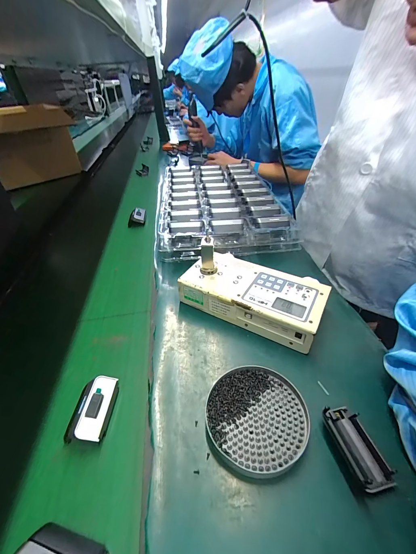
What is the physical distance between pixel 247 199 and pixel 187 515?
0.583 metres

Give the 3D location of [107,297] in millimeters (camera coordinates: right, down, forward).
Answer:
(-193, 40, 490)

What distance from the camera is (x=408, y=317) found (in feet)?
0.948

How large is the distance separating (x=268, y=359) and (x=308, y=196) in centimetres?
38.5

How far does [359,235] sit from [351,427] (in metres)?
0.368

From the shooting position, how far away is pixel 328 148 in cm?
49.0

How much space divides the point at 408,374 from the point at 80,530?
0.365 metres

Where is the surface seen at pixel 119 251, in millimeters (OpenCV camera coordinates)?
(-216, -61, 620)

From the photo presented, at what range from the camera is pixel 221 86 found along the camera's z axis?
838mm

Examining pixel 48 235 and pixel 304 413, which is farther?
pixel 48 235

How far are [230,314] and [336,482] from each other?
0.230 metres

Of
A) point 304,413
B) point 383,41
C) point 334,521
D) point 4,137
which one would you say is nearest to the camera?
point 334,521

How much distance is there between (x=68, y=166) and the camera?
3.768ft

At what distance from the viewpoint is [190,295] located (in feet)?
1.434

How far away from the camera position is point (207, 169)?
82.6 centimetres

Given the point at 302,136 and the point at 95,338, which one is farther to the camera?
the point at 302,136

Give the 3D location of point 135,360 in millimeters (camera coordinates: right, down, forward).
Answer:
(-106, 124, 376)

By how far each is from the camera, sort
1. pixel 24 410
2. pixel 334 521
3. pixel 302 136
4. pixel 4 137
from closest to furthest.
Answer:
pixel 334 521 < pixel 24 410 < pixel 302 136 < pixel 4 137

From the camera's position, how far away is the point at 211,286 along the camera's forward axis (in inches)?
16.36

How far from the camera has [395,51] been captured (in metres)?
0.375

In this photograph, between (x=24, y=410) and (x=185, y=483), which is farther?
(x=24, y=410)

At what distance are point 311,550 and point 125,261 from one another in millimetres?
534

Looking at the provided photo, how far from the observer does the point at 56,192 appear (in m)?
0.989
